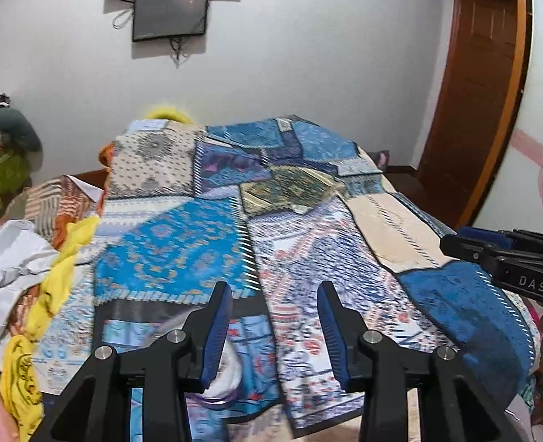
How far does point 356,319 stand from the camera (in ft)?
0.288

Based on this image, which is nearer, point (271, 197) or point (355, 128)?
point (271, 197)

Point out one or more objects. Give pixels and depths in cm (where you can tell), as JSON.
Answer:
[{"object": "dark screen", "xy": [171, 13]}, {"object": "patchwork bedspread", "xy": [201, 244], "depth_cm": 34.5}, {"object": "wooden door", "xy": [481, 95]}]

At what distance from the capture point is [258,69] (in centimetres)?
128.6

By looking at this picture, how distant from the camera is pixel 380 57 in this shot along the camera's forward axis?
1408mm

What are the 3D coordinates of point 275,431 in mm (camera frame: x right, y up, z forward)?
(2, -159, 143)

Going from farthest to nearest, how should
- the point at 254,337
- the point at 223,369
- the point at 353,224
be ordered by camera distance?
1. the point at 353,224
2. the point at 254,337
3. the point at 223,369

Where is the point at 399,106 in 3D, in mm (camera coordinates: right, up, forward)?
(1025, 931, 1707)

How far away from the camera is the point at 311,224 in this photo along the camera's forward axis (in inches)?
15.05

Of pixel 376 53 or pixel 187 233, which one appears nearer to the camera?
pixel 187 233

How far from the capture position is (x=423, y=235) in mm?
385

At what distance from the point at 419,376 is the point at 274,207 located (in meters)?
0.387

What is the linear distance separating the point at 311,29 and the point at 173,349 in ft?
5.460

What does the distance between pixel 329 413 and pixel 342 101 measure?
1.777 metres

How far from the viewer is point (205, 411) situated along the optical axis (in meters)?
0.174

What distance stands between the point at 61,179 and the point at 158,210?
2.000 ft

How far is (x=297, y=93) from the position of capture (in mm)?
1452

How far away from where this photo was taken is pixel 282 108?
1.486 meters
